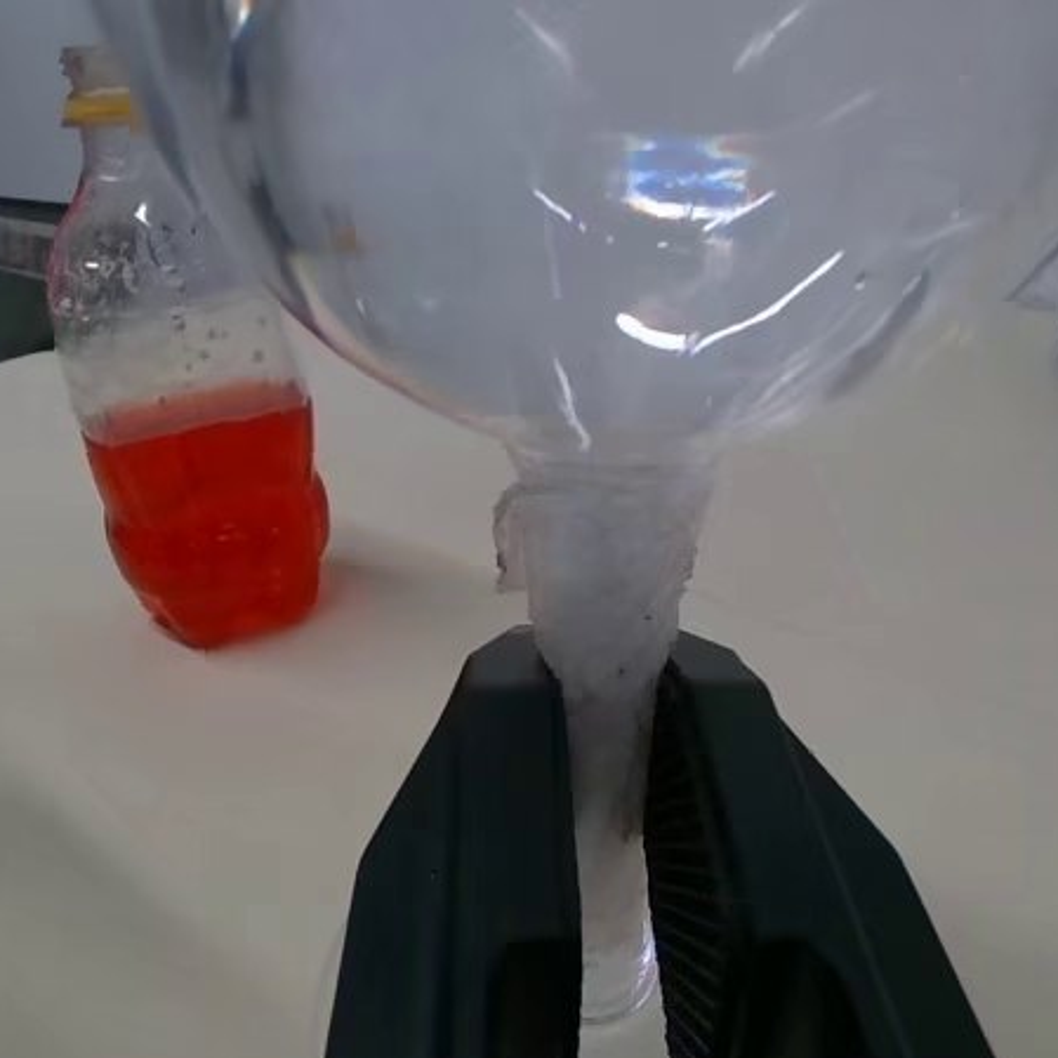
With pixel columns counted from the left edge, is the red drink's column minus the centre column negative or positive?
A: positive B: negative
B
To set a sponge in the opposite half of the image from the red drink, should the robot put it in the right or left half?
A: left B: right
B
